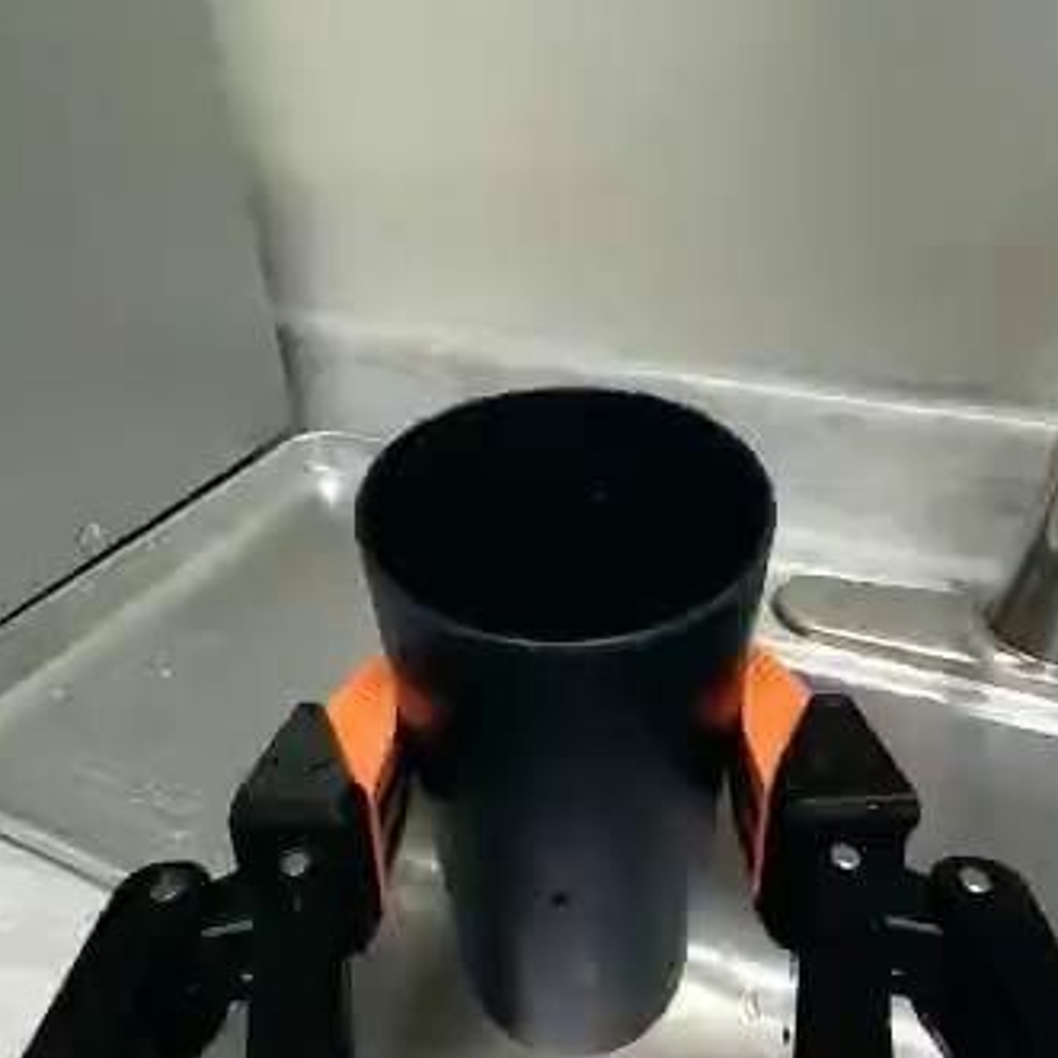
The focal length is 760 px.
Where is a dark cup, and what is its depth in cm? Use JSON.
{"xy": [567, 541], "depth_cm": 19.1}
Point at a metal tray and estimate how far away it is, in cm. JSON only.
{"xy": [97, 727], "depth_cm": 35.3}
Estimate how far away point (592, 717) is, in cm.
11.7
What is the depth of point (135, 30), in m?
0.37
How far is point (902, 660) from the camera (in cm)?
38.3
